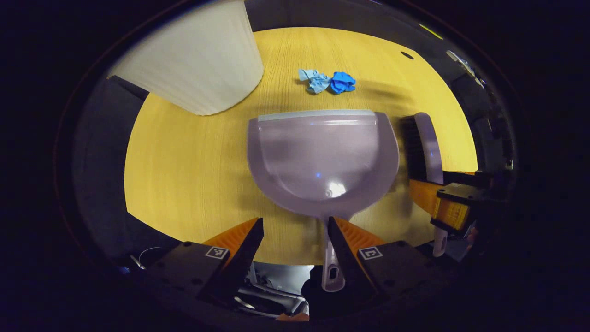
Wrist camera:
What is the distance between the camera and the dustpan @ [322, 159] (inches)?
I'd say 8.2 inches.
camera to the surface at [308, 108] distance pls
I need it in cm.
Estimated at 22.6 centimetres.
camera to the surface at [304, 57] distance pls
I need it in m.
Somewhere near 0.242 metres.
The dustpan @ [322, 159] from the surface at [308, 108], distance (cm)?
Around 10.1 centimetres.
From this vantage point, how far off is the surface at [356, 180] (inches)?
Close to 7.9 inches.
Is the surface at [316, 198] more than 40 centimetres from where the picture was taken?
No.
